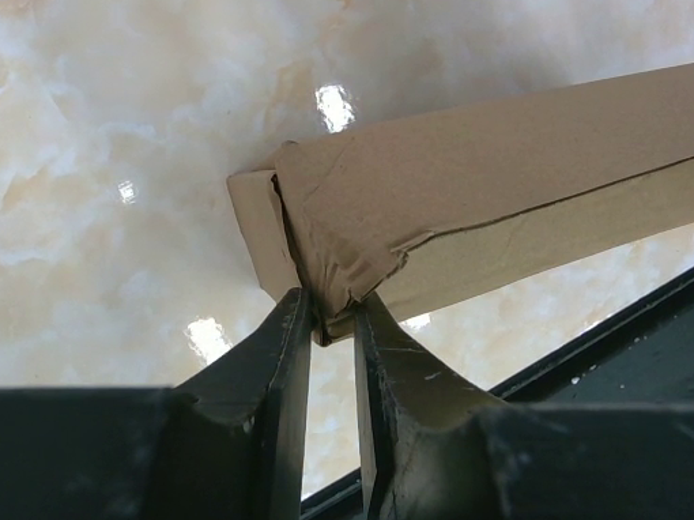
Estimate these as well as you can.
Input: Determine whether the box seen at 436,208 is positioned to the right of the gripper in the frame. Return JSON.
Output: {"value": true}
